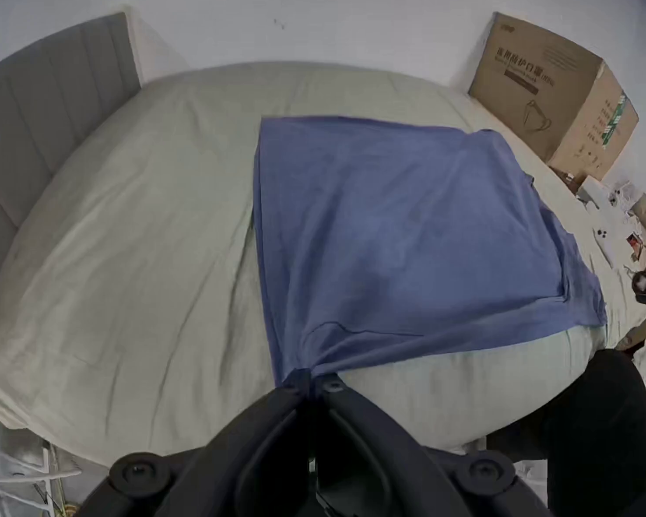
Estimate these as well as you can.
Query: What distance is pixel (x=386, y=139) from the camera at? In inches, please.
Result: About 17.1 in from the camera.
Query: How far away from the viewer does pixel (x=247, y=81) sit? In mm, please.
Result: Depth: 600 mm.
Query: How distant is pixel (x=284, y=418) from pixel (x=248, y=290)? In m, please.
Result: Roughly 0.175 m.
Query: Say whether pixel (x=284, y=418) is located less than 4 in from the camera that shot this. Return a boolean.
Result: True
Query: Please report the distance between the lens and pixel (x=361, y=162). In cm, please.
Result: The depth is 37.3 cm.
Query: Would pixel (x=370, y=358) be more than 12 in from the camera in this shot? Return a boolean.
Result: False
